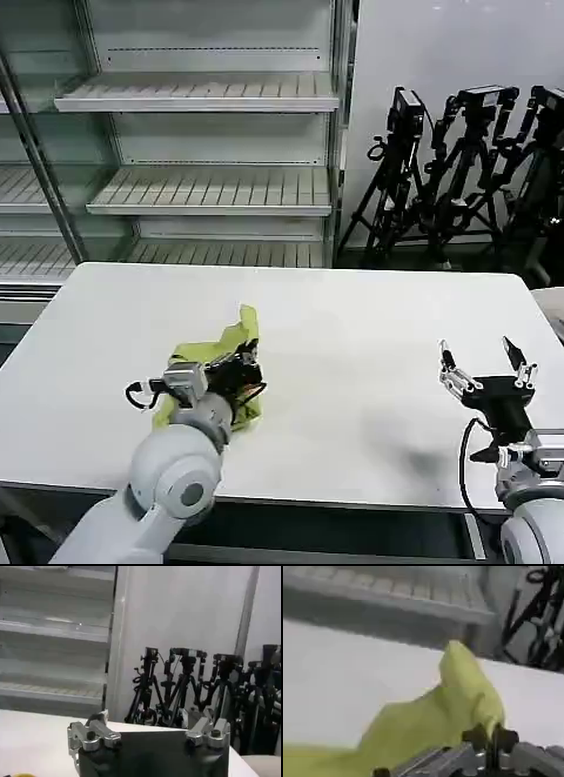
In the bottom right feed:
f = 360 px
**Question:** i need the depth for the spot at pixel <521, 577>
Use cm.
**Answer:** 88 centimeters.

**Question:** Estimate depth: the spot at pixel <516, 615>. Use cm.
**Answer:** 141 centimeters.

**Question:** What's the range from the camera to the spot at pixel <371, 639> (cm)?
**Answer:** 58 centimeters.

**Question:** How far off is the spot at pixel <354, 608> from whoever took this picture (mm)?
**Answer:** 1385 millimeters.

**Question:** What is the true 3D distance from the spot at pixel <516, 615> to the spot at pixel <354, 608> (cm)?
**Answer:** 63 centimeters.

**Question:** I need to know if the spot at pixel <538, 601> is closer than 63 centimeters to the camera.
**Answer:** No.

